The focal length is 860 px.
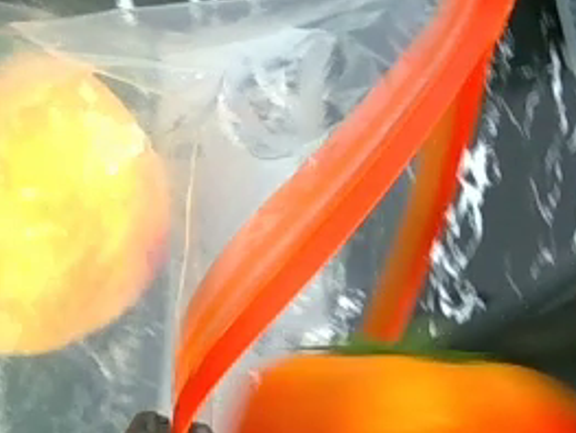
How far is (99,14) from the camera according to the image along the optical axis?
0.346 meters

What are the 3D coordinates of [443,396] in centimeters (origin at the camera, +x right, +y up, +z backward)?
(3.0, -3.6, -16.9)

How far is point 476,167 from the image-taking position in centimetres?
54.2

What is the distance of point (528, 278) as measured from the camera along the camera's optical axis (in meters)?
0.606

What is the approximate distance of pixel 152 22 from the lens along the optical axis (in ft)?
1.197

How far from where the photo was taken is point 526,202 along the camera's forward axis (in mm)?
587

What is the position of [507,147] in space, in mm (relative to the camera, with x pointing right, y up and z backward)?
(135, 41, -560)

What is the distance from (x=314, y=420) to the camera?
17.1 centimetres

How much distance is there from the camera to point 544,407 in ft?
0.574

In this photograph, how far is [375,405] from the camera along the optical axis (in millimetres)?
169

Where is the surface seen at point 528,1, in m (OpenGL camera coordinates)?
(0.143, 0.128, -0.552)

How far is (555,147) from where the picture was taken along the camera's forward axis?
59.9 cm
